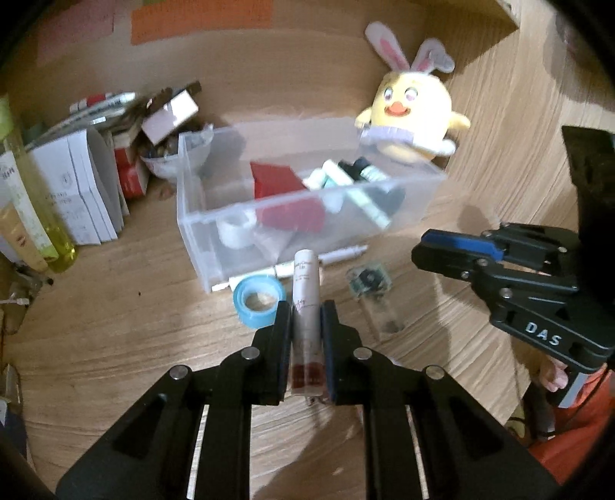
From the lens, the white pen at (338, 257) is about 8.3 inches away.
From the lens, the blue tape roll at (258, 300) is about 7.2 inches away.
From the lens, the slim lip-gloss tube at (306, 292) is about 4.9 inches away.
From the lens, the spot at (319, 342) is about 4.2 inches away.
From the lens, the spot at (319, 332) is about 4.3 inches away.
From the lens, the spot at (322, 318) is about 4.3 inches away.
